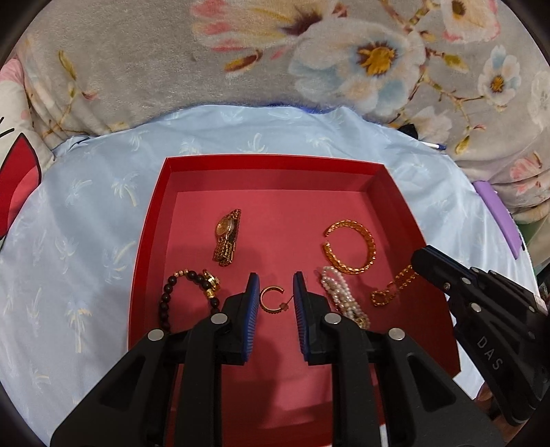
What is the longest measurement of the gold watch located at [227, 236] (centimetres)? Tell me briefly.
Around 5.1 centimetres long.

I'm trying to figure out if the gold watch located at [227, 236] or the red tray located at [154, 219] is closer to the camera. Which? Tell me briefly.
Going with the red tray.

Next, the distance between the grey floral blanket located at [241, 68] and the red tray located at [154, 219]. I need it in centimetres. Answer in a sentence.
It comes to 23.9 centimetres.

